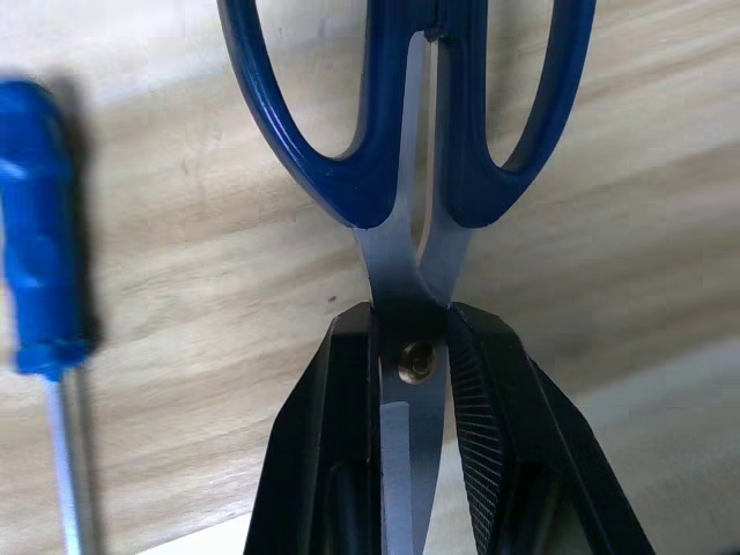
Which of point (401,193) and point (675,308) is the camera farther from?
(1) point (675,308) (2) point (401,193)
(1) point (675,308)
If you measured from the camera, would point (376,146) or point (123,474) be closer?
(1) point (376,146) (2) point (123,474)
(1) point (376,146)
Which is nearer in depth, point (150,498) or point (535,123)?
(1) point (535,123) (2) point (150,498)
(1) point (535,123)
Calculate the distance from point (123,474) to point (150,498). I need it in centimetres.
1.1 cm.
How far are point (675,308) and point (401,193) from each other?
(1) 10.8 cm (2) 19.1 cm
(1) 10.8 cm
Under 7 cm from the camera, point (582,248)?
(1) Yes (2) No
(2) No
